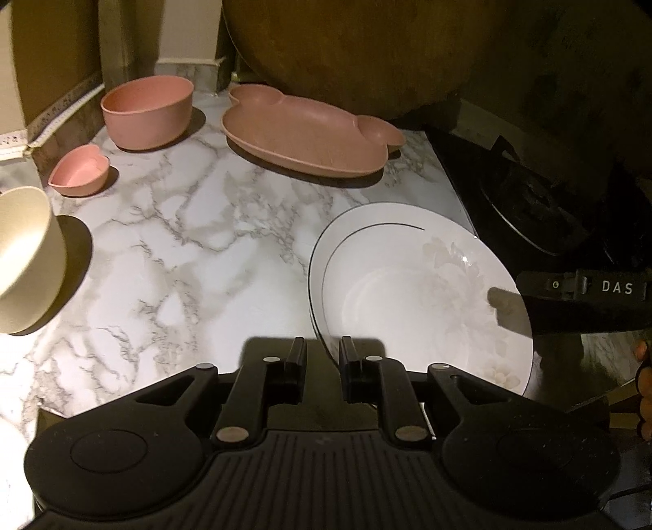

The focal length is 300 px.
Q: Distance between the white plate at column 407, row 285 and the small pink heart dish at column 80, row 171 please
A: Approximately 34.4 centimeters.
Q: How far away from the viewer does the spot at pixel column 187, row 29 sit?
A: Approximately 30.2 centimeters.
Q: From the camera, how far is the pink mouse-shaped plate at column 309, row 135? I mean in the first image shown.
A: Approximately 36.6 centimeters.
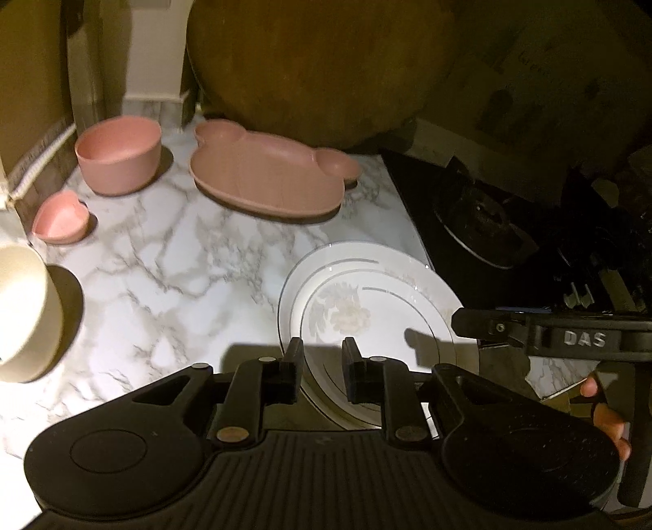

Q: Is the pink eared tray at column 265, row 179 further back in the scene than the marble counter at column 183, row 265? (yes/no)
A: Yes.
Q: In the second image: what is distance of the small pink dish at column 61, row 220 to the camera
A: Approximately 24.5 centimeters.
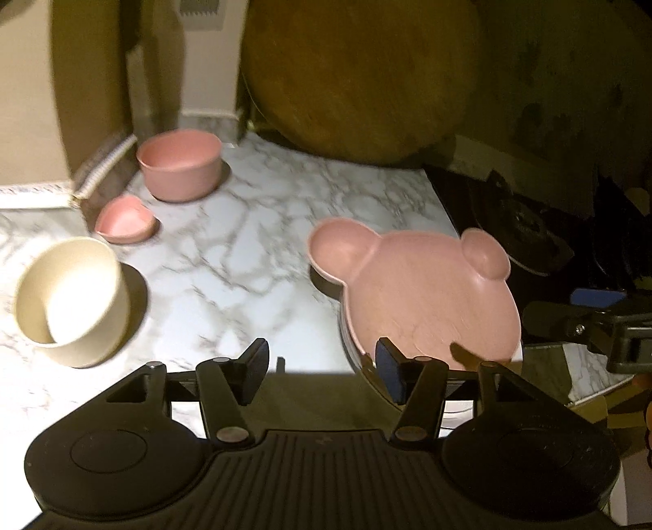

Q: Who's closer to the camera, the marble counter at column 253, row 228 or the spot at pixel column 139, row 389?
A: The spot at pixel column 139, row 389.
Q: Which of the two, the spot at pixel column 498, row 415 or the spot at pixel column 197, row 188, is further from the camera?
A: The spot at pixel column 197, row 188.
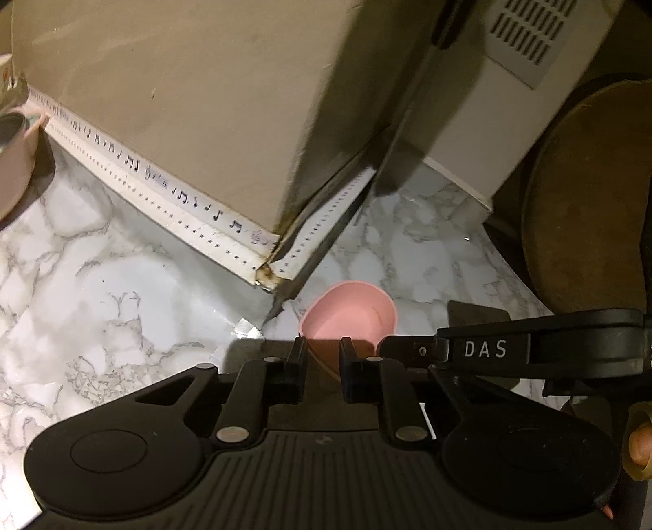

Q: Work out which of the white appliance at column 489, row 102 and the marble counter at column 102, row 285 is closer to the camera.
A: The marble counter.
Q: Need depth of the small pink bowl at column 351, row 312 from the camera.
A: Approximately 20.9 centimeters.
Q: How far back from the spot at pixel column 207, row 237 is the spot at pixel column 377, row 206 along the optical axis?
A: Approximately 16.5 centimeters.
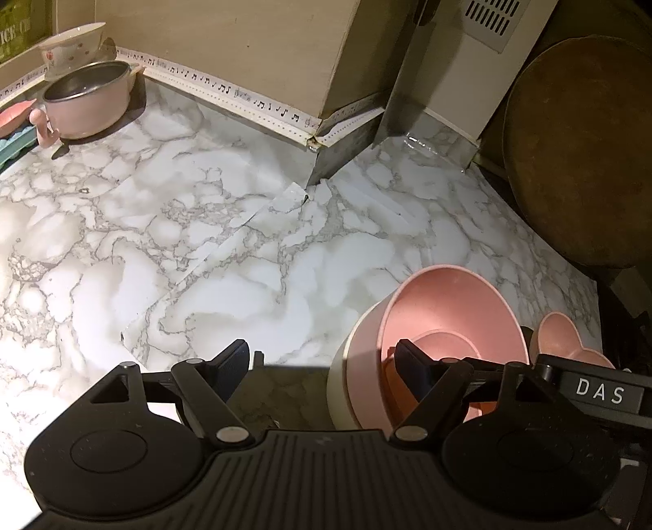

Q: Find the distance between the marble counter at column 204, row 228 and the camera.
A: Approximately 25.2 centimeters.
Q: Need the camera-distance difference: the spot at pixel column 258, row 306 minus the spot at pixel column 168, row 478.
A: Approximately 18.5 centimeters.
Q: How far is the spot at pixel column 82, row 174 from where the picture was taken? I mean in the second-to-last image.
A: Approximately 19.3 centimeters.
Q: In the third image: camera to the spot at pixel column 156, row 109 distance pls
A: Approximately 38.9 centimeters.
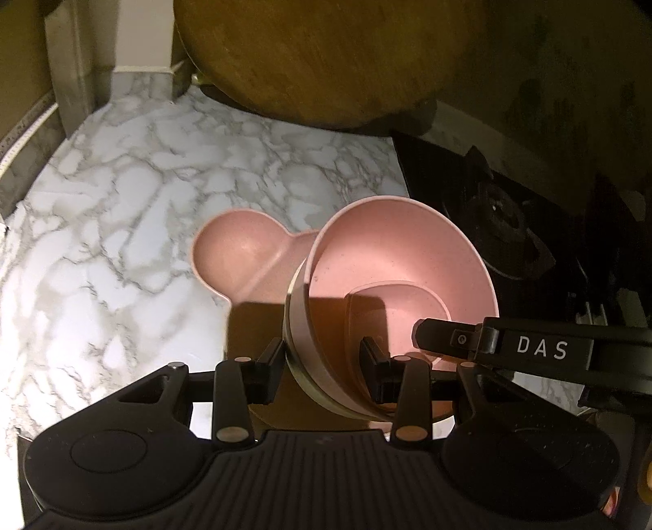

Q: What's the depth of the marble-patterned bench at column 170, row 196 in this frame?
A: Approximately 28.6 centimeters.
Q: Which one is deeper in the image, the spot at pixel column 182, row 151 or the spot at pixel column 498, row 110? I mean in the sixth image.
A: The spot at pixel column 498, row 110.
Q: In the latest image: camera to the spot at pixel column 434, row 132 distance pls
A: Approximately 55.9 centimeters.
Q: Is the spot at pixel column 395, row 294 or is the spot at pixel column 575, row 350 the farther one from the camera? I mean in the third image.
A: The spot at pixel column 575, row 350.
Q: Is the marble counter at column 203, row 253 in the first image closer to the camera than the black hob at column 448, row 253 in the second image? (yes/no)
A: Yes.
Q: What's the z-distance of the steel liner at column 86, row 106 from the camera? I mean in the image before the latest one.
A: Approximately 23.2 centimeters.
